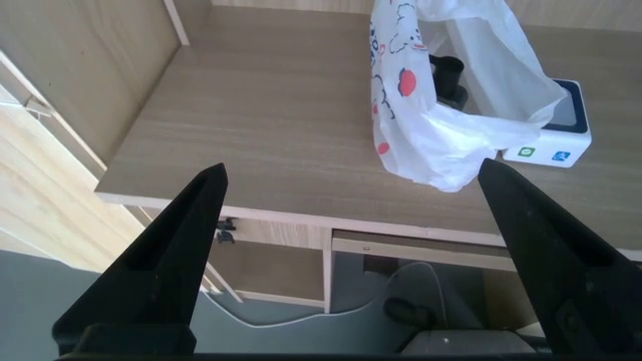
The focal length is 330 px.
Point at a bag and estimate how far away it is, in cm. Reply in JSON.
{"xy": [435, 140], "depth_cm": 33.2}
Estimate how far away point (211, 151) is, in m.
0.474
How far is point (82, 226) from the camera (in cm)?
69.2
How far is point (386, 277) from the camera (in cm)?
108.1
